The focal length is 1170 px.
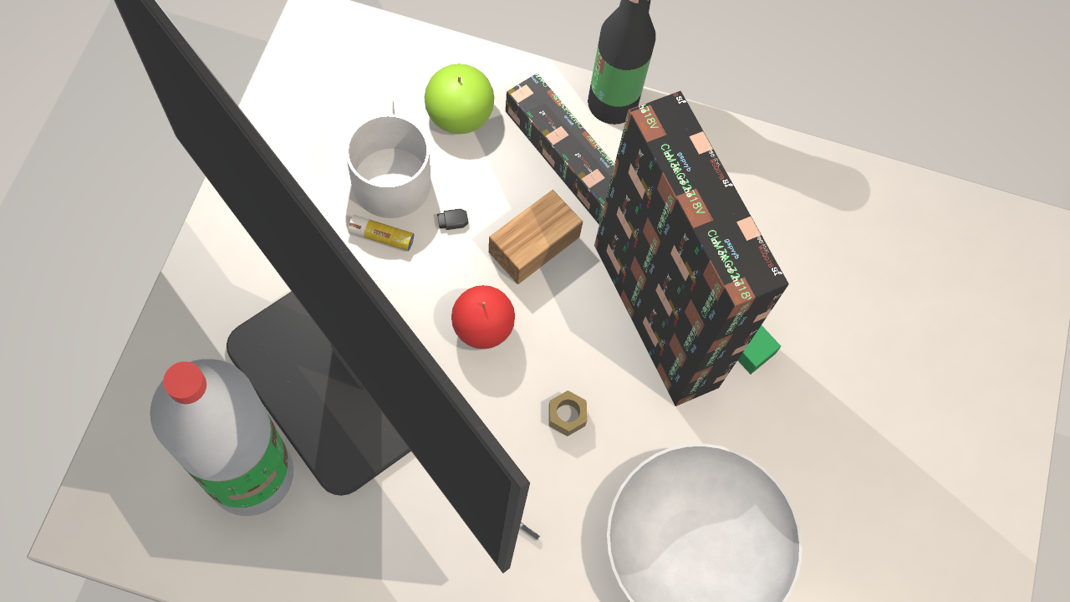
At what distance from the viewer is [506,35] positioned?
87.87 inches

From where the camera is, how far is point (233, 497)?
110.4cm

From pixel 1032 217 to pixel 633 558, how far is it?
2.052 ft

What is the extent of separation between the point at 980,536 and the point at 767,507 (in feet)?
0.757

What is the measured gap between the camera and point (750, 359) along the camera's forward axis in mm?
1248

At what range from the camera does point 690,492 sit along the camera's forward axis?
47.68 inches

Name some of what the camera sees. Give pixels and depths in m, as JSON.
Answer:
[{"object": "box", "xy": [562, 142], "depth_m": 1.312}, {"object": "battery", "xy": [380, 232], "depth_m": 1.285}]

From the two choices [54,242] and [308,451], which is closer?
[308,451]

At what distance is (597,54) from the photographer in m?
1.289

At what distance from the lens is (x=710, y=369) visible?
1.163 metres

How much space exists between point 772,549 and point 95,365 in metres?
1.243

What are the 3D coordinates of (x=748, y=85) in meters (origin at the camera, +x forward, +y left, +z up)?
(2.221, -0.405, 0.408)

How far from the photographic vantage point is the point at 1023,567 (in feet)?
3.968

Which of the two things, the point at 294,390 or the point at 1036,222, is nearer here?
the point at 294,390

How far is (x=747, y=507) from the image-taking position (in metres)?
1.202

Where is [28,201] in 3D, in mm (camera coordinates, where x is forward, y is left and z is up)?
(2048, 884, 173)

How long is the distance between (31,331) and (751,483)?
1317mm

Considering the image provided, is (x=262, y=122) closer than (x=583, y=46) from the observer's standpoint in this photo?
Yes
